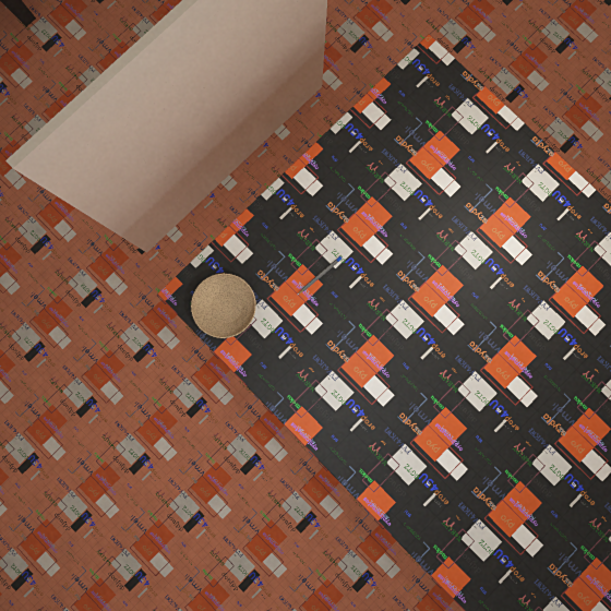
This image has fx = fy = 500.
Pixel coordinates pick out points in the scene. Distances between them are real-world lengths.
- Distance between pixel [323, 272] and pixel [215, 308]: 23 cm
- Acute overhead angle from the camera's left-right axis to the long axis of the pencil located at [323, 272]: 41 degrees
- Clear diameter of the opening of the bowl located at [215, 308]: 12 cm
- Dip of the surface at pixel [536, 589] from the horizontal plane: 0 degrees
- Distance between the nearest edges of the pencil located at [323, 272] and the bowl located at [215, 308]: 9 cm
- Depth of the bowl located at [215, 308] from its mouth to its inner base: 3 cm
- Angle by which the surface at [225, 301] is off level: 0 degrees
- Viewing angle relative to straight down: 5 degrees
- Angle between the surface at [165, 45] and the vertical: 0 degrees
